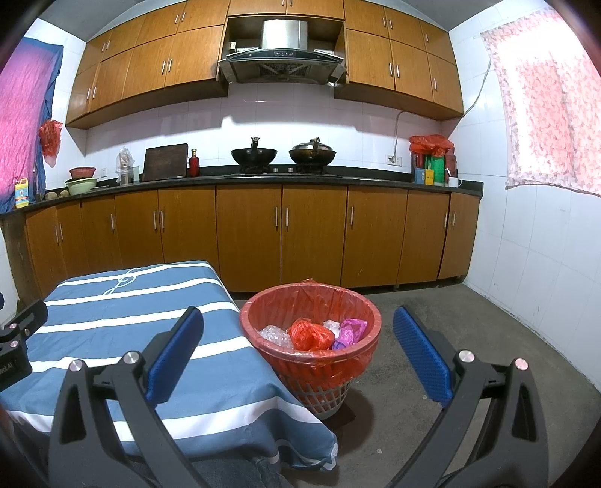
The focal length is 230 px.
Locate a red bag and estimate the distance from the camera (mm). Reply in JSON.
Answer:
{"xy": [309, 333], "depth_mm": 398}

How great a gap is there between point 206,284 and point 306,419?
38.9 centimetres

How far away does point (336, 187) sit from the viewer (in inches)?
50.67

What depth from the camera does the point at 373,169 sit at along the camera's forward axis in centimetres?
182.8

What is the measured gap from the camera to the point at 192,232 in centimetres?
127.0

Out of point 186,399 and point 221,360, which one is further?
point 221,360

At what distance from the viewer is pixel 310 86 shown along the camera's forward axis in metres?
1.602

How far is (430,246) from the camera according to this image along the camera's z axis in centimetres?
144.7

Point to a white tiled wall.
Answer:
[544, 262]

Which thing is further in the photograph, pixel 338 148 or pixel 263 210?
pixel 338 148

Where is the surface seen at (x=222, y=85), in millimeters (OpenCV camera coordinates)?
(-574, -1201, 1364)

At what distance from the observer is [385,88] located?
4.311ft

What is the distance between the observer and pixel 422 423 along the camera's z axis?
542mm

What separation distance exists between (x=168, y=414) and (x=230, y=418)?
0.256 ft

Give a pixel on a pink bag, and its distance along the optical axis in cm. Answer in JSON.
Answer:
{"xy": [351, 329], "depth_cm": 45.9}

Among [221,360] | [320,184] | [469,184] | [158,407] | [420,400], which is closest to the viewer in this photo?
[158,407]

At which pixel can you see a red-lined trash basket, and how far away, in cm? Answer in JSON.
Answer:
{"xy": [358, 307], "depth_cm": 50.4}

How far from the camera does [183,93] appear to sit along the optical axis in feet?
4.356

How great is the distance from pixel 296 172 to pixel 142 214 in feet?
3.415

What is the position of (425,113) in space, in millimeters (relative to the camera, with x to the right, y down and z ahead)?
(1163, -1218, 1645)

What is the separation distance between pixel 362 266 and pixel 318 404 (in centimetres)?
114.5
